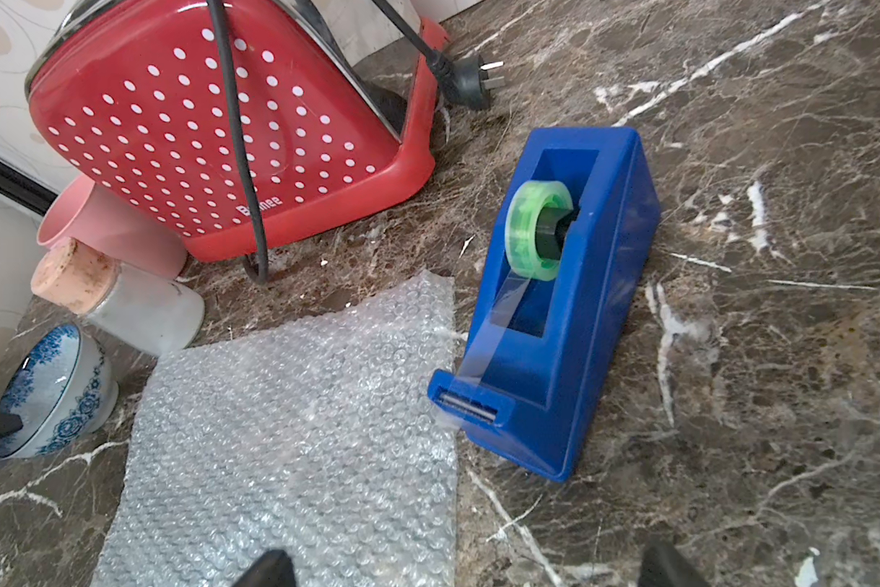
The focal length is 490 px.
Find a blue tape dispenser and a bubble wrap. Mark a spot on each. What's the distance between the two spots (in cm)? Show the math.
Blue tape dispenser: at (548, 302), depth: about 22.4 cm
Bubble wrap: at (292, 450), depth: about 32.9 cm
Difference in the image plane: about 18.2 cm
Depth difference = 32.9 - 22.4 = 10.5 cm
Distance = sqrt(difference in the image plane^2 + depth difference^2) = sqrt(18.2^2 + 10.5^2) = 21.0 cm
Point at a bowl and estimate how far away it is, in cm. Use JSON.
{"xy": [61, 390], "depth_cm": 41.8}
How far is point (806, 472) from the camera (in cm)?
19.4
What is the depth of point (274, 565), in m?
0.09
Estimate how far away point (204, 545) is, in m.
0.33
